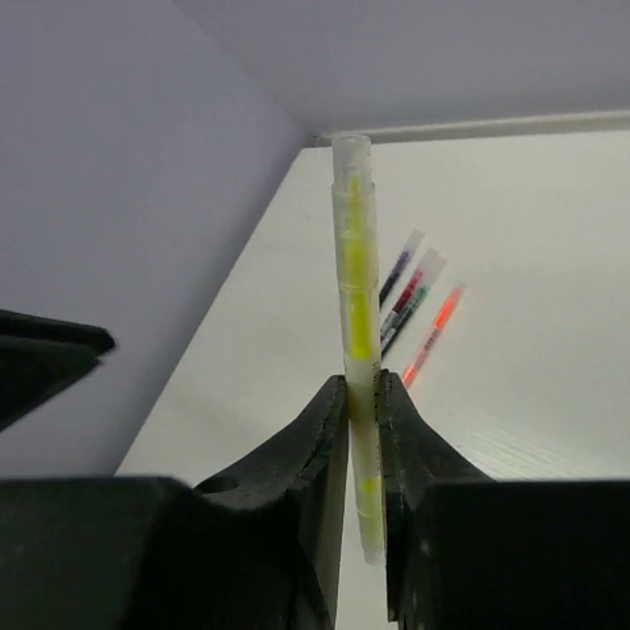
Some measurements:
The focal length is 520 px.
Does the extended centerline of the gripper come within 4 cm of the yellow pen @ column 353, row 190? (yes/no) no
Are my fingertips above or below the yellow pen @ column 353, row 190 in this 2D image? below
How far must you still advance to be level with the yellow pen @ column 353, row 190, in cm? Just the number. 1.1
